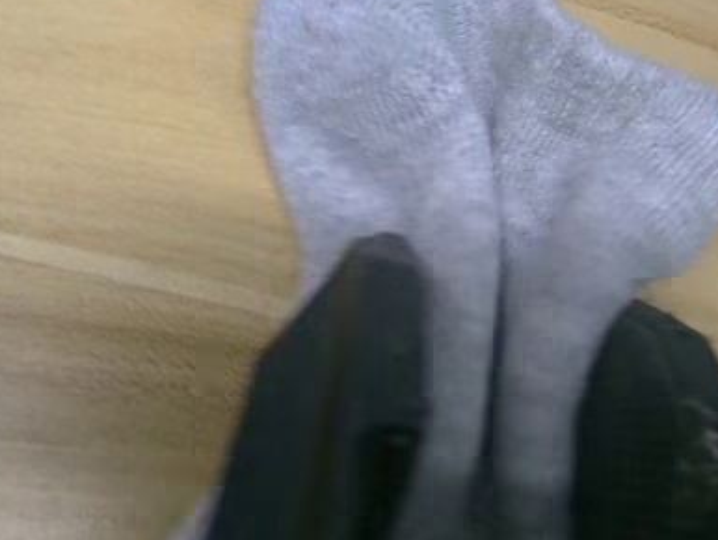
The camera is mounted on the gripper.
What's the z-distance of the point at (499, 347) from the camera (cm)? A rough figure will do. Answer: 9 centimeters
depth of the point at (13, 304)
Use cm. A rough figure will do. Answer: 10 centimeters
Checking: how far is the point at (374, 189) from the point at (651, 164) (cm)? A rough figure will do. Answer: 4 centimeters
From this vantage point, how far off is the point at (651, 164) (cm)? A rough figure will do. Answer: 10 centimeters
